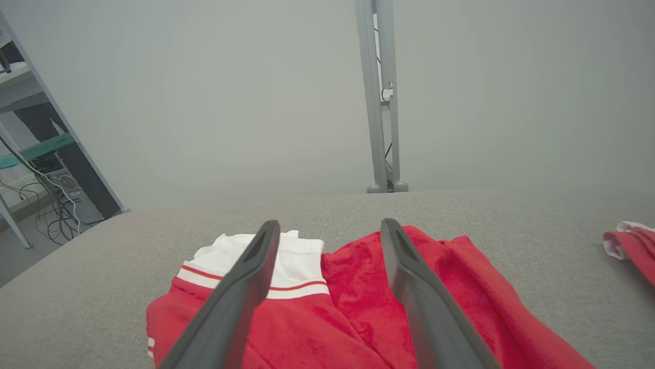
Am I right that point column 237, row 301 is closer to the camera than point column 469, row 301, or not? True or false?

true

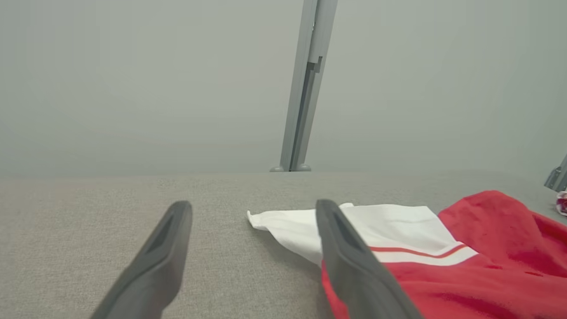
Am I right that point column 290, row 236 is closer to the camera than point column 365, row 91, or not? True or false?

true

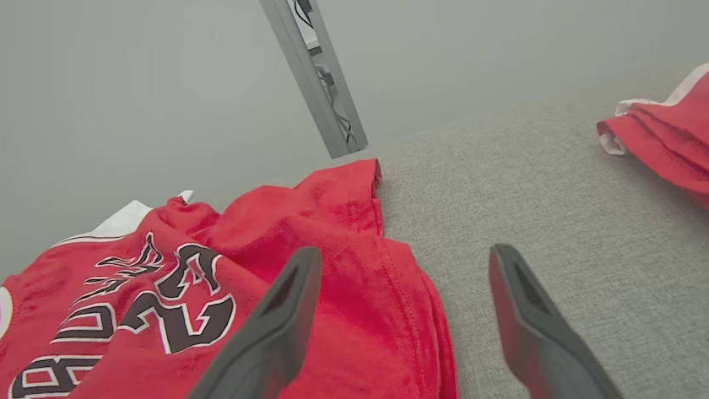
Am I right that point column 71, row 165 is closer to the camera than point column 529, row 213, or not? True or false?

false

